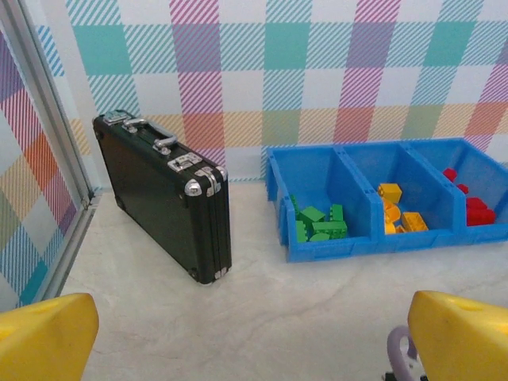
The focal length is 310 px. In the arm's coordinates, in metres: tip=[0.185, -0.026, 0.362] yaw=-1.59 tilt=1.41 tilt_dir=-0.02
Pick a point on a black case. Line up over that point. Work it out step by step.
Black case: pixel (168, 186)
Where the gripper would land: below the image
Error right in the image ≈ -0.107 m
Error up in the image ≈ 0.288 m
Image right, in the arm's axes = (cos(yaw), sin(yaw)) = (cos(-1.59), sin(-1.59)) = (-0.019, -1.000)
Image up, in the arm's axes = (-sin(yaw), cos(yaw)) = (1.000, -0.019)
Move = error right * image right + error up * image up = -0.107 * (-0.019, -1.000) + 0.288 * (1.000, -0.019) = (0.290, 0.102) m
Target = tip + move = (0.185, -0.026) + (0.290, 0.102) = (0.475, 0.076) m
Distance to move = sqrt(0.290^2 + 0.102^2) = 0.307 m
Lined up before moving (within 0.02 m)? 0.307 >= 0.02, so no
